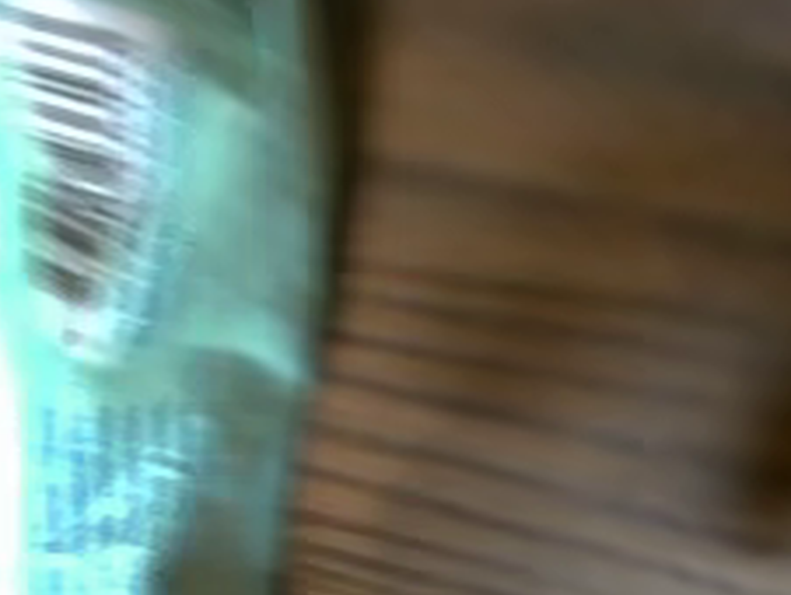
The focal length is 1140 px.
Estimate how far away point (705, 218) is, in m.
0.10
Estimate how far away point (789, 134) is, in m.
0.09
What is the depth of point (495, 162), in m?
0.10
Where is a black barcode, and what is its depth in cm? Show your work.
Pixel: (82, 82)
Edges: (69, 17), (108, 298)
Apparent size = √((108 − 69)² + (298 − 17)²) = 284 px
True size ≈ 2.2 cm
Distance from the camera = focal length × true size / apparent size = 1140 × 2.2 / 284 = 8.8 cm
